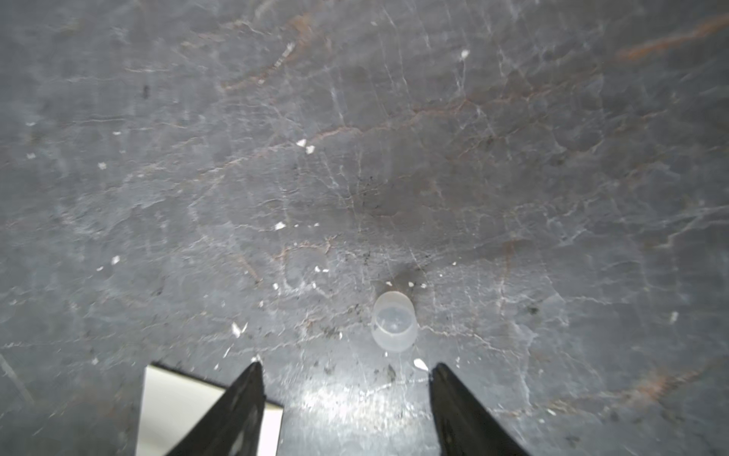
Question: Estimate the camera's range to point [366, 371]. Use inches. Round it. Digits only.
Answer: 6

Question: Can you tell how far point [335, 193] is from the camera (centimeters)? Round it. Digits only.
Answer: 17

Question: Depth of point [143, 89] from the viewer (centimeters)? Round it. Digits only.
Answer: 19

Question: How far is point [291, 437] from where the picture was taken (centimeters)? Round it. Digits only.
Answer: 17

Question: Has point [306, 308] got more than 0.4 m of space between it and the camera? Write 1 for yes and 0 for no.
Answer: 0

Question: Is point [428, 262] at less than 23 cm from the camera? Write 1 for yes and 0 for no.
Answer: 1

